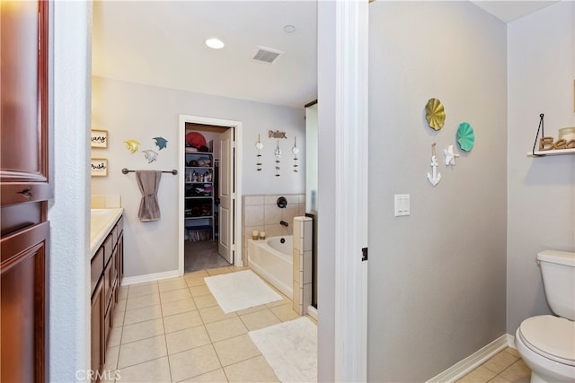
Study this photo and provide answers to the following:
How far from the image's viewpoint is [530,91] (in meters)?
1.83

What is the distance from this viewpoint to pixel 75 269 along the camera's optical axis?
59 cm

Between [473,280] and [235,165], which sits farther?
[235,165]

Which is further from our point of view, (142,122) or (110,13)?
(142,122)

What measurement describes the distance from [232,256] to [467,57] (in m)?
3.50

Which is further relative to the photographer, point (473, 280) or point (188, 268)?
point (188, 268)

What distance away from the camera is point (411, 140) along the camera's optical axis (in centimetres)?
136

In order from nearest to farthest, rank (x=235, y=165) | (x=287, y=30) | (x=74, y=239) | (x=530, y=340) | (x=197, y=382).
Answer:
(x=74, y=239)
(x=530, y=340)
(x=197, y=382)
(x=287, y=30)
(x=235, y=165)

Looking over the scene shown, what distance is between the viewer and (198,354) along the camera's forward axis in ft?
6.11

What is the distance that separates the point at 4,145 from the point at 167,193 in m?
3.08

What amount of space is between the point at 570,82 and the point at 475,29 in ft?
2.26

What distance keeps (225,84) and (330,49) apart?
2.37 meters

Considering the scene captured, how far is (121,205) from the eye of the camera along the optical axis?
3.09 m

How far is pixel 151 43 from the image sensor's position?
2.23 metres

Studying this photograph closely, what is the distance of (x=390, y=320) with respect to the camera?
1.29 meters

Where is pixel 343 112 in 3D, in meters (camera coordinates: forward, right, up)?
(1.08, 0.24, 0.33)

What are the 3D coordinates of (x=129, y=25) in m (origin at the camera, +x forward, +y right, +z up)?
(1.97, -1.21, 1.27)

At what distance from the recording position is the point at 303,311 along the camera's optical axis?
2.42 meters

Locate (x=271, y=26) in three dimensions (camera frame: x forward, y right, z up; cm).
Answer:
(199, -12, 128)

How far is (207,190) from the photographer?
5453 mm

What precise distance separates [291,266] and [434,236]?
165 centimetres

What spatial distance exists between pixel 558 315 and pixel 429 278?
3.08ft

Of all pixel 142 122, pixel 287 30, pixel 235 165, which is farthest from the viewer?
pixel 235 165
